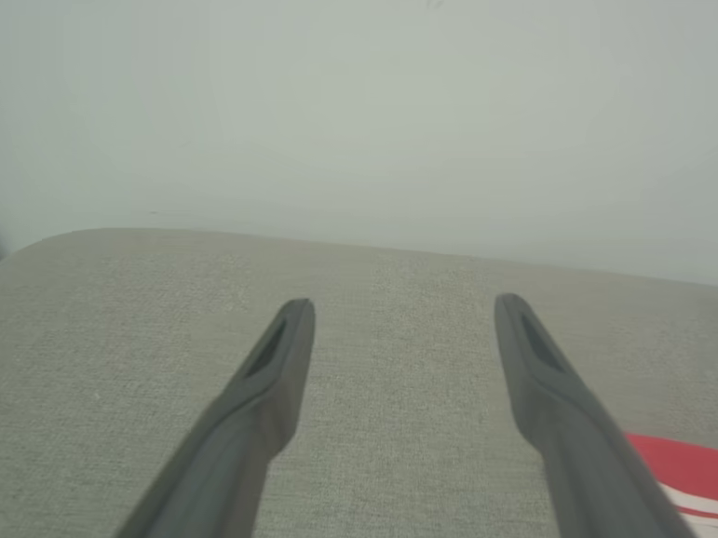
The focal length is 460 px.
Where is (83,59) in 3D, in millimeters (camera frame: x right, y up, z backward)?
(-358, 275, -649)

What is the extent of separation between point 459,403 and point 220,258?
28.7 cm

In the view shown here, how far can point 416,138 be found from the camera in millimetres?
637

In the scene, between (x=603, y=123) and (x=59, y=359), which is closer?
(x=59, y=359)

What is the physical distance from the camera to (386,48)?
586 millimetres

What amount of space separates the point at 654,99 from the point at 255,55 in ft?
1.735

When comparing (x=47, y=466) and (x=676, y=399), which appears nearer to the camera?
(x=47, y=466)

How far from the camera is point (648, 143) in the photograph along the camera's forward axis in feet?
1.952

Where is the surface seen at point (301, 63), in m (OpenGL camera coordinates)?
(-0.073, 0.266, -0.612)

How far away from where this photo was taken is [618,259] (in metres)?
0.686

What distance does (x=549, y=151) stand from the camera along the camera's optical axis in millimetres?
619

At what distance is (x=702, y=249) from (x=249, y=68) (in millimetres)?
725

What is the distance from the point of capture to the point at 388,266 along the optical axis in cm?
47.4

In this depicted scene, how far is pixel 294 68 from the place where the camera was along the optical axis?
24.25 inches

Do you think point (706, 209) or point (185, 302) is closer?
point (185, 302)

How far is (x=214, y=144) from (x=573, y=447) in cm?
69.3

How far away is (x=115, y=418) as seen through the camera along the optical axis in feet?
0.960

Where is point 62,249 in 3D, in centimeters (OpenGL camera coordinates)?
(-29.3, 1.9, -49.8)

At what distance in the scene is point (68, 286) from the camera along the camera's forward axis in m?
0.427

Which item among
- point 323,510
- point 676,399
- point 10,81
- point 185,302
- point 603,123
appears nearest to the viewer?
point 323,510

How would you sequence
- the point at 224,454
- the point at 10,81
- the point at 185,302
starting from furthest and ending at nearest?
the point at 10,81, the point at 185,302, the point at 224,454

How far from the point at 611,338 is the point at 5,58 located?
2.685 feet

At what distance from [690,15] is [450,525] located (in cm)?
64.5
